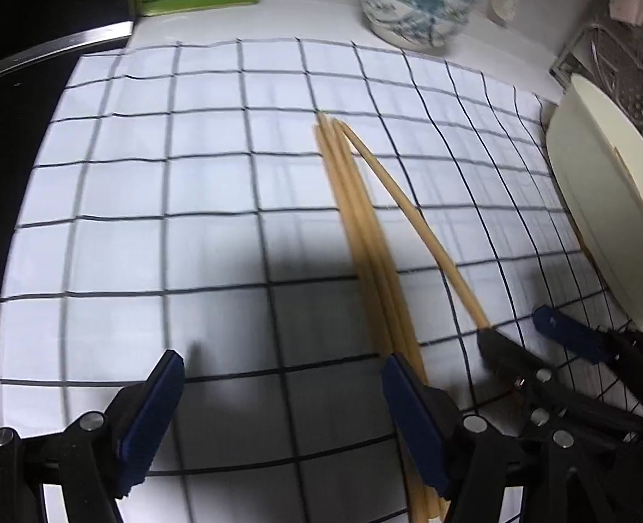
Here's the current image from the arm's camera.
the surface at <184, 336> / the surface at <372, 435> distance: 9.4 centimetres.
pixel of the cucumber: Not visible.
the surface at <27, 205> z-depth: 12.4 centimetres.
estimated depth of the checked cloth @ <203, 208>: 15.8 centimetres.
